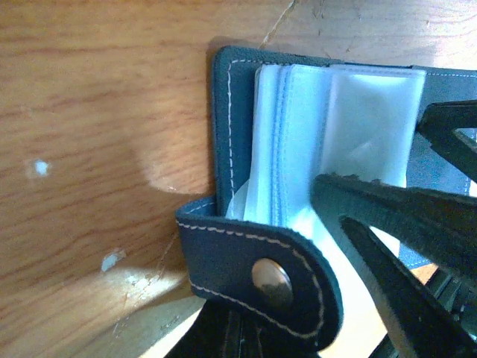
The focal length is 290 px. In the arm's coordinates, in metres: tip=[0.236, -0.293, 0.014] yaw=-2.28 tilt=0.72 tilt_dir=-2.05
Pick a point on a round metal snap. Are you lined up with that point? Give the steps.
Round metal snap: at (273, 277)
Spot straight below the gripper: (228, 278)
Error right in the picture ~ -0.015 m (measured parallel to the ground, though from here the point appears right of the landing spot)
Error up in the picture ~ 0.025 m
Picture right, in the arm's axes = (cos(yaw), sin(yaw)) = (cos(-2.28), sin(-2.28)) = (-0.651, -0.759)
Picture up, in the arm's axes = (-sin(yaw), cos(yaw)) = (0.759, -0.651)
Move = error right * picture right + error up * picture up = -0.015 * (-0.651, -0.759) + 0.025 * (0.759, -0.651) = (0.029, -0.005) m
New position = tip + move = (0.236, -0.293) + (0.029, -0.005) = (0.265, -0.298) m
Distance to move = sqrt(0.029**2 + (-0.005)**2) = 0.029 m
Lined up (within 0.02 m)? 0.029 >= 0.02, so no
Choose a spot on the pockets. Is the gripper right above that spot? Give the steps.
Pockets: at (350, 127)
Spot straight below the gripper: (228, 278)
Error right in the picture ~ 0.040 m
Error up in the picture ~ 0.049 m
Picture right, in the arm's axes = (cos(yaw), sin(yaw)) = (cos(-2.28), sin(-2.28)) = (-0.651, -0.759)
Picture up, in the arm's axes = (-sin(yaw), cos(yaw)) = (0.759, -0.651)
Move = error right * picture right + error up * picture up = 0.040 * (-0.651, -0.759) + 0.049 * (0.759, -0.651) = (0.011, -0.062) m
New position = tip + move = (0.236, -0.293) + (0.011, -0.062) = (0.247, -0.355) m
Distance to move = sqrt(0.011**2 + (-0.062)**2) = 0.063 m
Lined up (within 0.02 m)? 0.063 >= 0.02, so no
